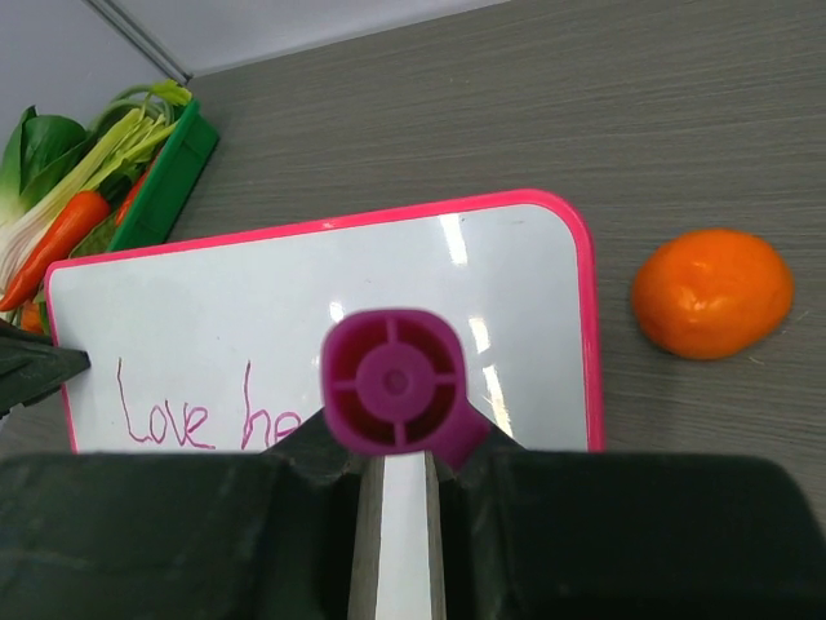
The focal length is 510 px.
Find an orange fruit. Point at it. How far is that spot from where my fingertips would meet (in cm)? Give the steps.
Where the fingertips would meet: at (405, 370), depth ≈ 14.9 cm
Orange fruit: at (713, 291), depth ≈ 27.7 cm
Ahead = object depth - fingertip depth = 27.7 - 14.9 = 12.8 cm
Right of the fingertips ≈ 16.7 cm
Down from the fingertips ≈ -2.8 cm
Straight-line distance = √(ahead² + right² + down²) = √(12.8² + 16.7² + (-2.8)²) = 21.2 cm
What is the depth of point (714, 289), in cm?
27.7
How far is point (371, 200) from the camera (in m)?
0.515
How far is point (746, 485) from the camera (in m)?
0.033
